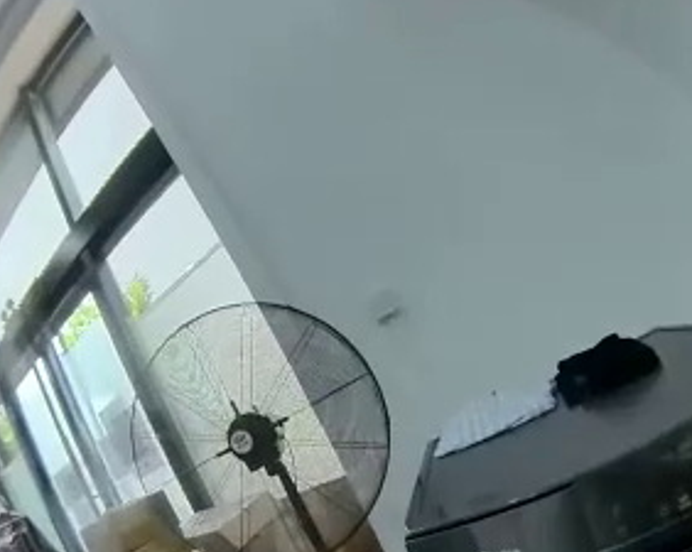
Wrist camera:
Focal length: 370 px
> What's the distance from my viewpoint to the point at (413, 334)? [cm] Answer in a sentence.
The distance from the camera to the point at (413, 334) is 120.8 centimeters.
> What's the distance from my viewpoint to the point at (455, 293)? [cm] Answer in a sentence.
The distance from the camera to the point at (455, 293) is 119.8 centimeters.
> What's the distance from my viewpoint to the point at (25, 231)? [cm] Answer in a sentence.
The distance from the camera to the point at (25, 231) is 245.7 centimeters.
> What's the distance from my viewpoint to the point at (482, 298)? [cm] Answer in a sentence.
The distance from the camera to the point at (482, 298) is 117.7 centimeters.
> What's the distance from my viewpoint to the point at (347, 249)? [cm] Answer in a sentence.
The distance from the camera to the point at (347, 249) is 130.7 centimeters.
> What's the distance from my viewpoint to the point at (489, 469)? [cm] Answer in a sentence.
The distance from the camera to the point at (489, 469) is 50.9 centimeters.
